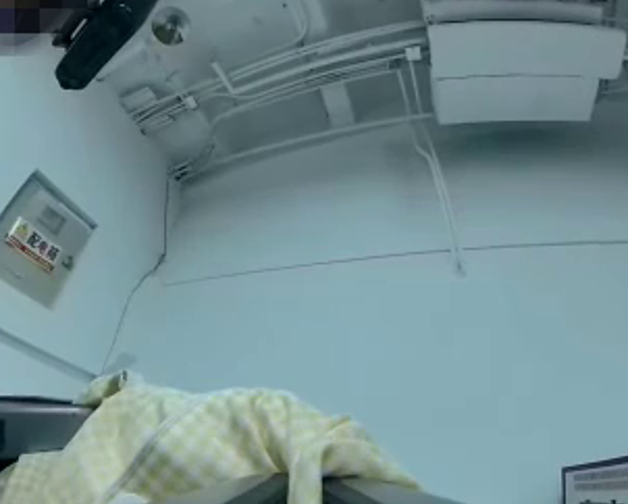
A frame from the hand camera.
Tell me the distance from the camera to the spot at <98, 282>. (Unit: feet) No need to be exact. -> approximately 5 ft
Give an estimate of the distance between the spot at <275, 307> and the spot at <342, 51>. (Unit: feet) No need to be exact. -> approximately 5 ft
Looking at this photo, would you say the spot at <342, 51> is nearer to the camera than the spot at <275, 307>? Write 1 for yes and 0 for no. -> 0
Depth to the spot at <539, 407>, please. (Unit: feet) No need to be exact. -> approximately 3 ft
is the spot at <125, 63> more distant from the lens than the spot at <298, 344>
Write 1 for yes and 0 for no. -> 1
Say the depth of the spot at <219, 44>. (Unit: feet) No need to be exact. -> approximately 6 ft
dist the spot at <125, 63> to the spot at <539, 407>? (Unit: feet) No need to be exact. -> approximately 9 ft
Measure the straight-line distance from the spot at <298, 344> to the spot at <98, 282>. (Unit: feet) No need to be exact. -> approximately 4 ft
